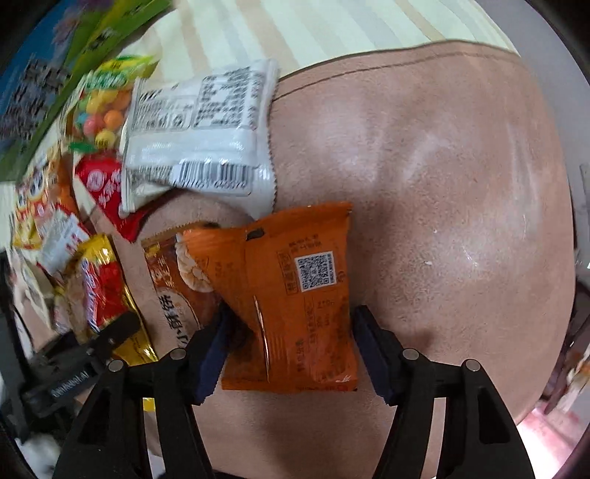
Compute the depth of pixel (339, 181) in camera coordinates. I need it in centimeters. No need to be exact.
10 centimetres
Which is the closer of the two, pixel (185, 210) or pixel (468, 236)?
pixel (468, 236)
Taking 5 centimetres as the threshold, is pixel (266, 126) beyond it from the camera? Yes or no?
yes
I'd like the distance from the camera to pixel (391, 188). I need it in centimeters. No need to be exact.
10 centimetres
Distance from camera to pixel (382, 229): does it exceed 7 centimetres? Yes or no?
yes
What distance separates pixel (186, 85) from the camera in centimeters? No need to be exact.
9 centimetres
dist pixel (391, 188) to pixel (468, 236) in centimeters? No need to be exact.
5 centimetres
Next, the distance between pixel (266, 126) and pixel (186, 85). I need it in centimeters. No need to be exact.
5 centimetres
